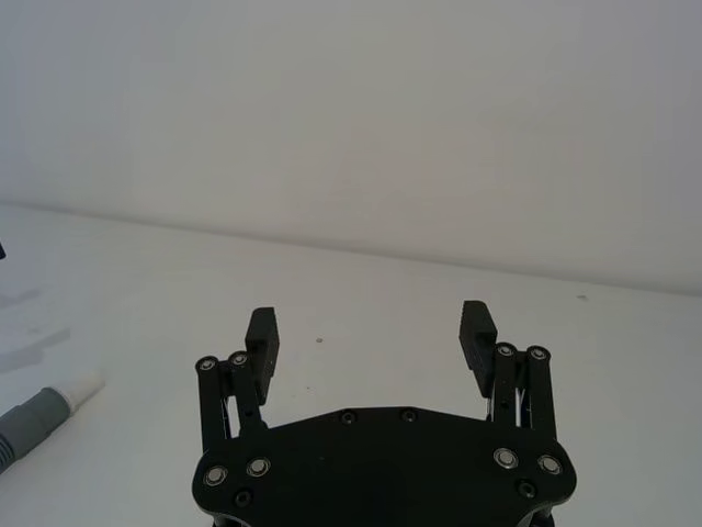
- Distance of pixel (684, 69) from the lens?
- 334 mm.
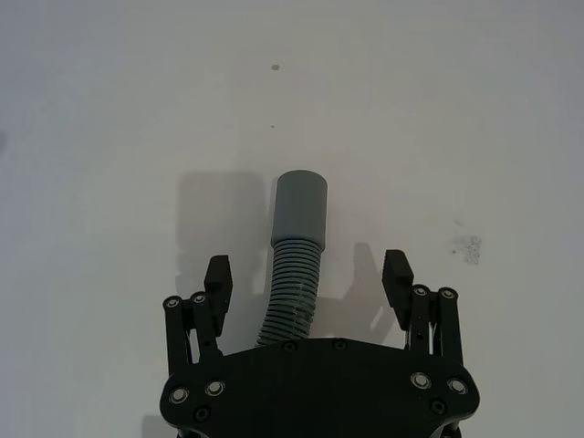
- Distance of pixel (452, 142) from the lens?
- 209 mm.
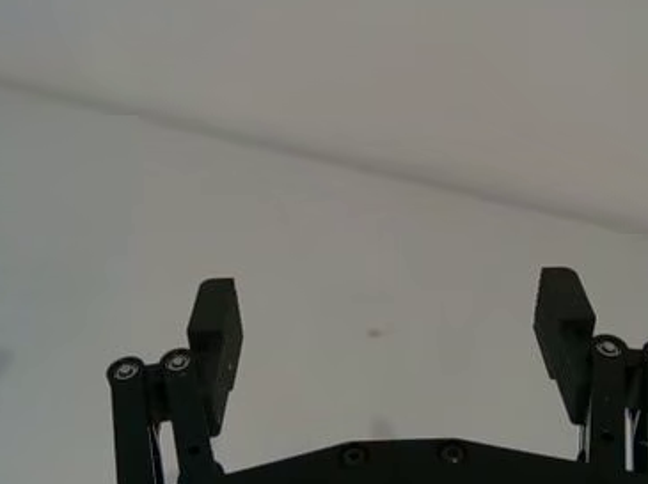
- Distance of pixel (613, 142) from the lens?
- 414 mm.
